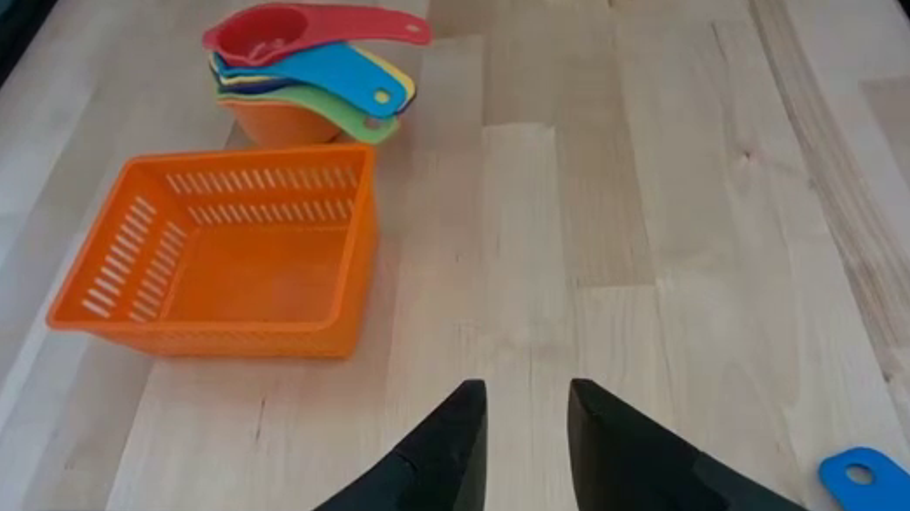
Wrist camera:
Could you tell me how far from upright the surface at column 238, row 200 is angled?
About 10°.
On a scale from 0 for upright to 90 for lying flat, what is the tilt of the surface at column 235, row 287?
About 90°.
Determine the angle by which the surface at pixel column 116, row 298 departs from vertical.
About 9°.
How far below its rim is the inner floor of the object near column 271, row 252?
About 6 centimetres.
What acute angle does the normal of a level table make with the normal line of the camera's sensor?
About 36°.
